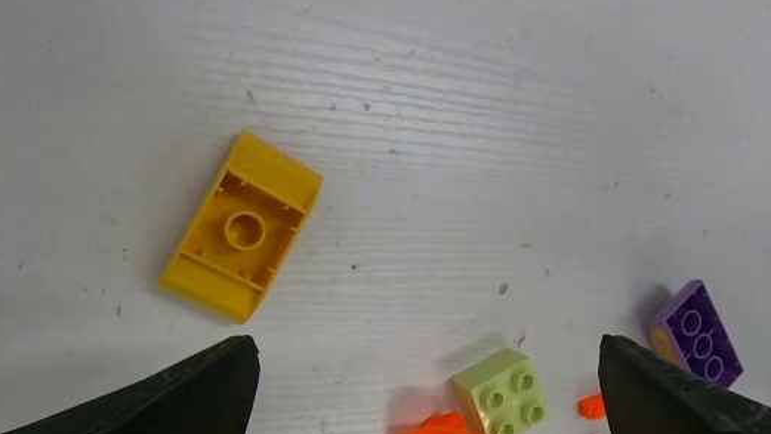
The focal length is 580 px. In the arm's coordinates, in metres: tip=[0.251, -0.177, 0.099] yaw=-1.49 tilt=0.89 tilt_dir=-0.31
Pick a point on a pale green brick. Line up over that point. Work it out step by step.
Pale green brick: pixel (499, 396)
Going straight down, the gripper lands at: (335, 308)
Error right in the image: about 0.065 m
Error up in the image: about -0.039 m
Image right, in the arm's axes = (cos(yaw), sin(yaw)) = (cos(-1.49), sin(-1.49)) = (0.081, -0.997)
Image up, in the arm's axes = (-sin(yaw), cos(yaw)) = (0.997, 0.081)
Move = error right * image right + error up * image up = 0.065 * (0.081, -0.997) + (-0.039) * (0.997, 0.081) = (-0.034, -0.068) m
Target = tip + move = (0.251, -0.177) + (-0.034, -0.068) = (0.217, -0.245) m
Distance to move = sqrt((-0.034)^2 + (-0.068)^2) = 0.076 m
Already lined up (within 0.02 m)? 0.076 >= 0.02, so no
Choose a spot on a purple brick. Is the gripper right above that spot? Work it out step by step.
Purple brick: pixel (687, 332)
Going straight down, the gripper lands at: (335, 308)
Error right in the image: about 0.174 m
Error up in the image: about -0.020 m
Image right, in the arm's axes = (cos(yaw), sin(yaw)) = (cos(-1.49), sin(-1.49)) = (0.081, -0.997)
Image up, in the arm's axes = (-sin(yaw), cos(yaw)) = (0.997, 0.081)
Move = error right * image right + error up * image up = 0.174 * (0.081, -0.997) + (-0.020) * (0.997, 0.081) = (-0.006, -0.175) m
Target = tip + move = (0.251, -0.177) + (-0.006, -0.175) = (0.245, -0.352) m
Distance to move = sqrt((-0.006)^2 + (-0.175)^2) = 0.175 m
Lined up (within 0.02 m)? 0.175 >= 0.02, so no
